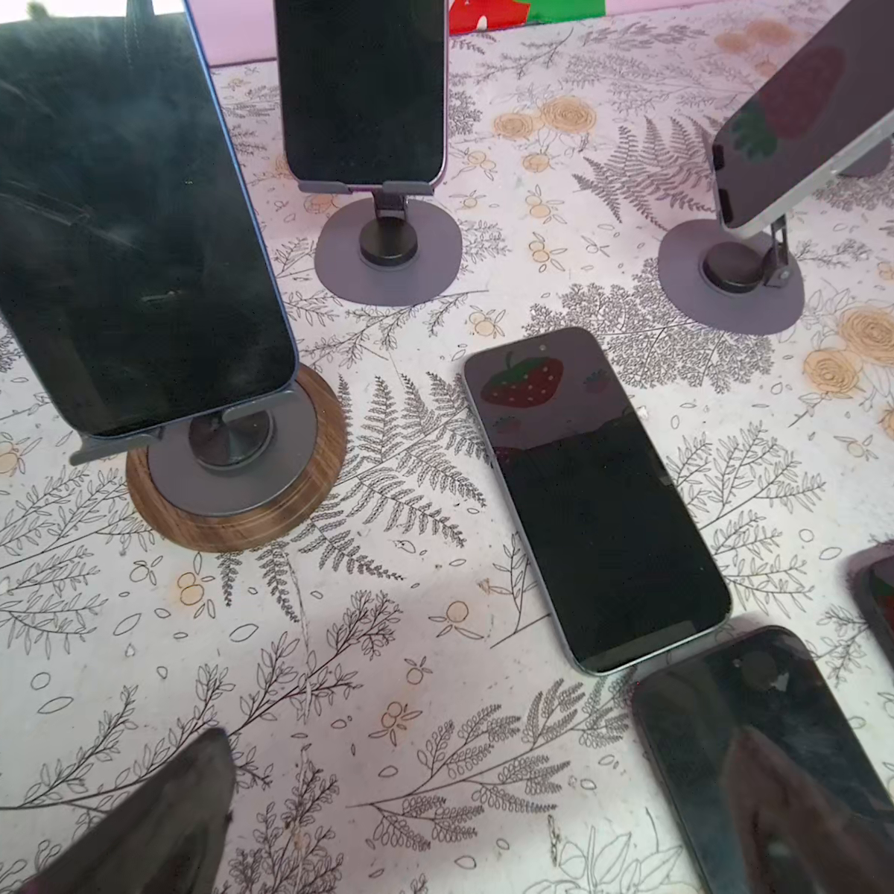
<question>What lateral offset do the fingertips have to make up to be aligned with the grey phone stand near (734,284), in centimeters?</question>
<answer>right: 14.5 cm</answer>
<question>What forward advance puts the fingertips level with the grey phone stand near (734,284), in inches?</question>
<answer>9.1 in</answer>
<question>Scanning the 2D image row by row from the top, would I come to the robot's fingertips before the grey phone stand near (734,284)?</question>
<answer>no</answer>
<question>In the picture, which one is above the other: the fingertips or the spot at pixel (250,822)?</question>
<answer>the fingertips</answer>
